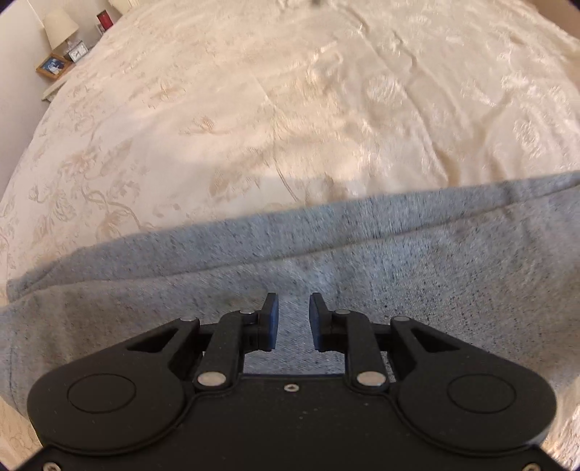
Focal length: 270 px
Do you think point 262,144 or point 116,327 is closer to the camera?
point 116,327
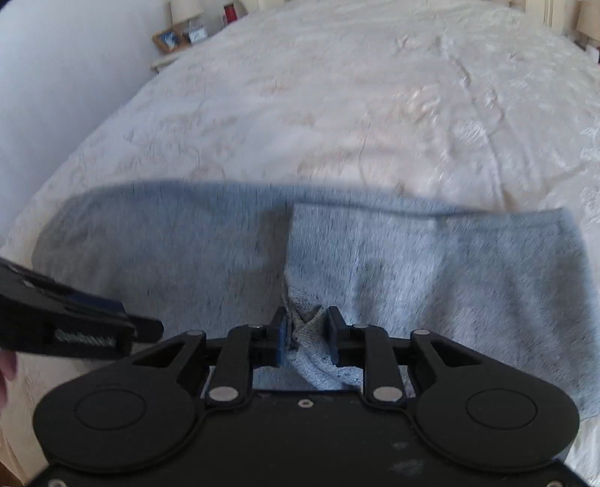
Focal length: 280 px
Do you think point 138,181 or point 245,53 is closer to the camera?
point 138,181
